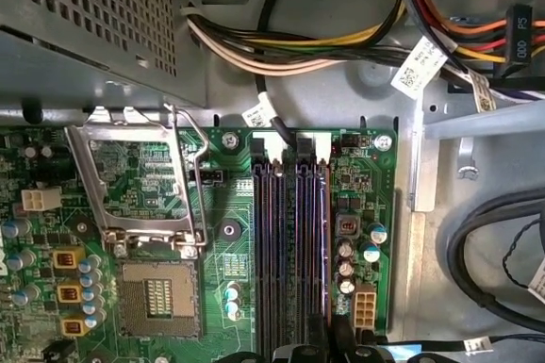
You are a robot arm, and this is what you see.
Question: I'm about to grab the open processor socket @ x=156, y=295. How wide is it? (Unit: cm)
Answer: 4.0cm

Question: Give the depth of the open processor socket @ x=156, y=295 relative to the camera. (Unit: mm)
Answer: 192mm

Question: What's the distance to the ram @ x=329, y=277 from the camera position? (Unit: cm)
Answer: 17.4cm

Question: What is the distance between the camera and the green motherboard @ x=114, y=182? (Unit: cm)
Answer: 18.0cm

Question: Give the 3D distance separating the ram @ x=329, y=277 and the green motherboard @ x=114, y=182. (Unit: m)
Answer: 0.114m

